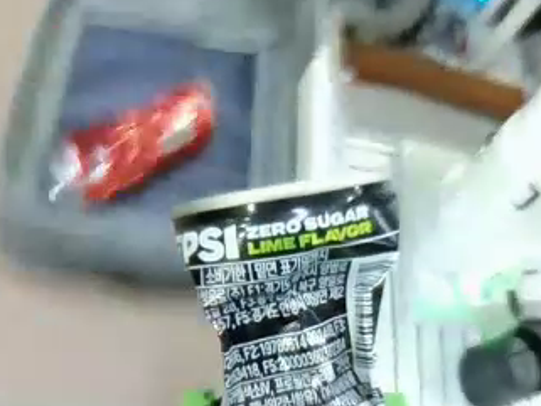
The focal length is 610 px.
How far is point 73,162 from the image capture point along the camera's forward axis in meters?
0.431

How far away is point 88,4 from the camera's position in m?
0.538

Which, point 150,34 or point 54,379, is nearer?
point 54,379

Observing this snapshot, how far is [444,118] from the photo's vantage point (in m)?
1.868

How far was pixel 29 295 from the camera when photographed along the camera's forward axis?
422 millimetres

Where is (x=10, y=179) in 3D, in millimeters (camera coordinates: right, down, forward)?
(-179, -20, 399)

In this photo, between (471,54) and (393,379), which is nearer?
(393,379)

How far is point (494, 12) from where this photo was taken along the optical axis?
2028 millimetres

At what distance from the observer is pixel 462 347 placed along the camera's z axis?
2.171 feet

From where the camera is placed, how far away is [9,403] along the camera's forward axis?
15.06 inches

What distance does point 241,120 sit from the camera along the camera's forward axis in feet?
1.771

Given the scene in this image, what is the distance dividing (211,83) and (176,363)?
25.7cm

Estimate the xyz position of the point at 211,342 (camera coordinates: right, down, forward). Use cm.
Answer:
(-4.4, 10.3, 44.4)

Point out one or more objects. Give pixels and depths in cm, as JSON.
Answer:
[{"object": "red can", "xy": [135, 145], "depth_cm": 45.0}, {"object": "basket", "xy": [44, 120], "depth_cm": 47.0}]

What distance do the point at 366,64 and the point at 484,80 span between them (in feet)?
1.347

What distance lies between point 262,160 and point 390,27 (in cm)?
141.0

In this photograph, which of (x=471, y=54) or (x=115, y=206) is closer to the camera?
(x=115, y=206)

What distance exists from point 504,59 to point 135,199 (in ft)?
6.027
